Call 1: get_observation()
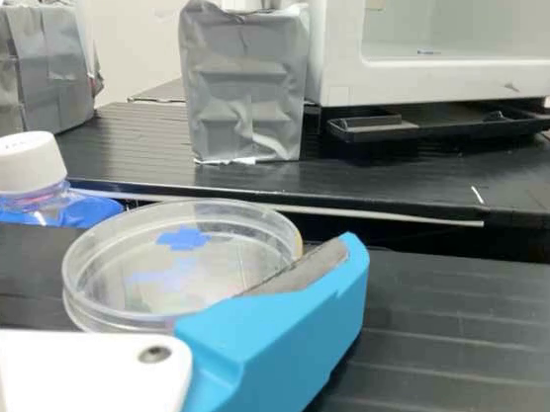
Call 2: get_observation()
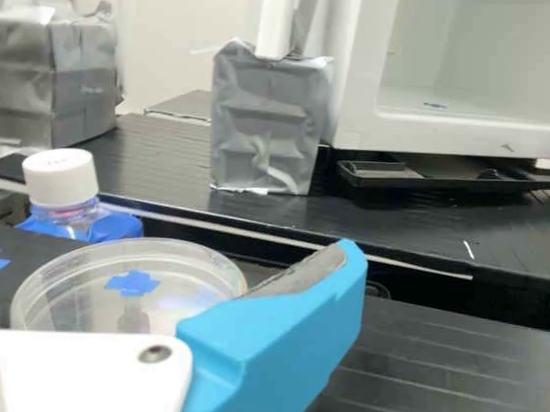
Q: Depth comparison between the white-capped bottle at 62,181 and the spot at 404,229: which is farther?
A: spot at 404,229
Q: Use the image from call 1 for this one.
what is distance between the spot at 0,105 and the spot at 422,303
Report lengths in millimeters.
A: 378
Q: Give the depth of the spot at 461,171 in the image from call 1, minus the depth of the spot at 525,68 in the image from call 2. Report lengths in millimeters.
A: -206
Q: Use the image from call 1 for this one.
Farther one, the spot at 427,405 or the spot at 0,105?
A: spot at 0,105
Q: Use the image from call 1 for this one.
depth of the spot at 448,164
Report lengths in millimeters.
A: 344
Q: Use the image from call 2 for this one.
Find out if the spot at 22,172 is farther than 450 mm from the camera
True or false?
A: false
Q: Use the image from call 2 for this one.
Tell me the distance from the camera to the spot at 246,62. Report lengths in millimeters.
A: 336
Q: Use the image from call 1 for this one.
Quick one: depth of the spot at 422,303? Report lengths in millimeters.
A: 175
